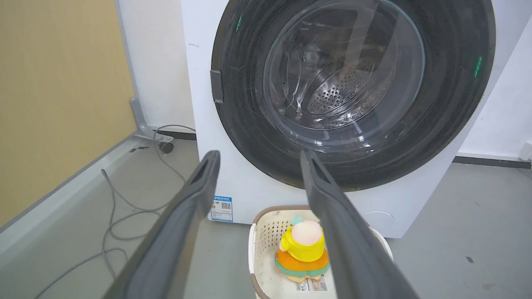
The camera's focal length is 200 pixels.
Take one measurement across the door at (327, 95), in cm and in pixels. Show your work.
Real span ≈ 48.5 cm
Edge pixels: (213, 95), (481, 95)
Apparent span = 481 - 213 = 268 px
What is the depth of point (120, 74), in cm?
89.1
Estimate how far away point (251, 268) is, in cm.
39.8
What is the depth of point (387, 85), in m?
0.431
